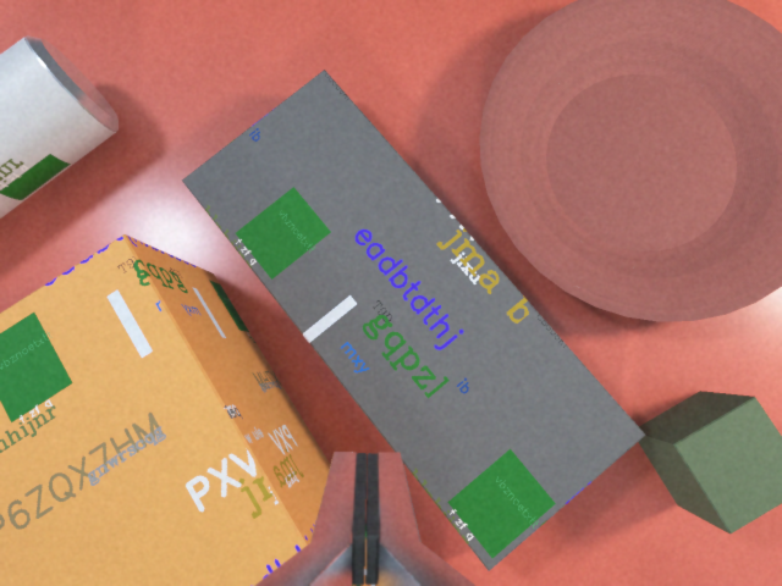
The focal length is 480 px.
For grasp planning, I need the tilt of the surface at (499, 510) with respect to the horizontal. Roughly 0 degrees.
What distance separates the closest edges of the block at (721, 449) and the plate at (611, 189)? Roughly 3.4 centimeters.
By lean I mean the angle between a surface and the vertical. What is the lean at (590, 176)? Roughly 90 degrees.
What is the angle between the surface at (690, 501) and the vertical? Roughly 0 degrees.
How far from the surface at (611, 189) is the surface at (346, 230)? Roughly 13.8 centimeters.
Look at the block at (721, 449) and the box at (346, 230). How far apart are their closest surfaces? Roughly 0.6 centimeters.
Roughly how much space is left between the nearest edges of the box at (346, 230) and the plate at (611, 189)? Roughly 1.4 centimeters.
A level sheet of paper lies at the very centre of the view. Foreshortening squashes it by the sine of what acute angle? Roughly 82 degrees.
